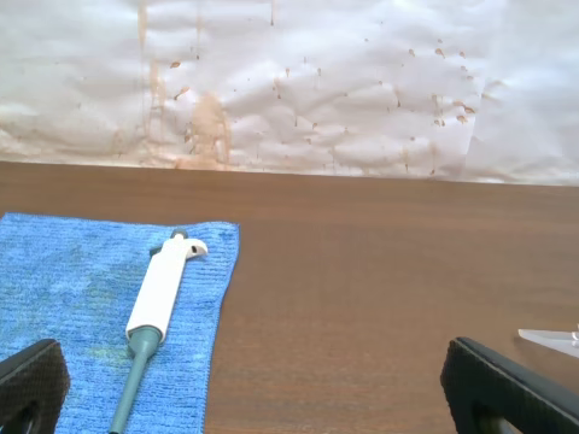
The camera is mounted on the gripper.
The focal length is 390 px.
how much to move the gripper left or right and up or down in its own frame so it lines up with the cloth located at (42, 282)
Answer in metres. Aligning the claw with the cloth located at (42, 282) in the tool frame takes 0.211 m to the left and 0.149 m down.
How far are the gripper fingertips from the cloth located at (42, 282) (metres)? Something like 0.342 m.
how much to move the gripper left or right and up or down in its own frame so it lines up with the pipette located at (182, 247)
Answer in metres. Go 0.080 m to the left and 0.127 m down.
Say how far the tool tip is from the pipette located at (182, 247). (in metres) About 0.301 m straight-line.
